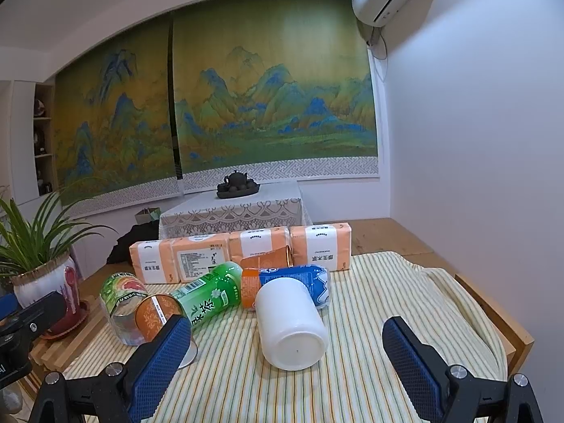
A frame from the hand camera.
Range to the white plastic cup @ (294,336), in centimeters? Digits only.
23.3
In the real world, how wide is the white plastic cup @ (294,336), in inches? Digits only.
2.6
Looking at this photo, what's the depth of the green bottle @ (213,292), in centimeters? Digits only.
34.6
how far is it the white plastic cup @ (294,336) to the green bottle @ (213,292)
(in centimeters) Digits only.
16.1
